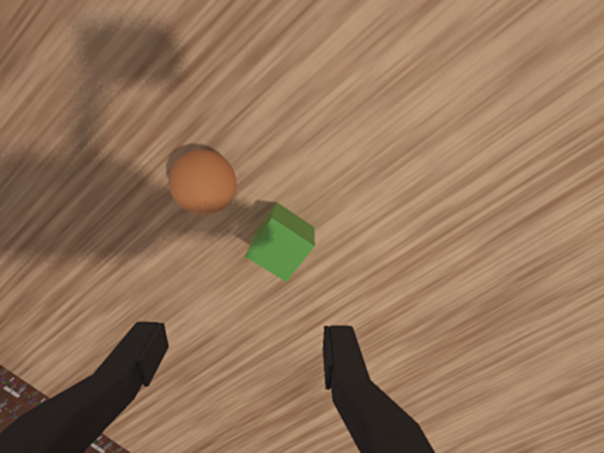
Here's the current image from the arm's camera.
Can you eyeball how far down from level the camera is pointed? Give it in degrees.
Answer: 68 degrees
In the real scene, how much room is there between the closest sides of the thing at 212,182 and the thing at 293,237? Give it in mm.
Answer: 26 mm
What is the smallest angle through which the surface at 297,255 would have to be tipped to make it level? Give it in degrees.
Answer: 0 degrees
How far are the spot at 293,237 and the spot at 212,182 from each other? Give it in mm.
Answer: 57 mm
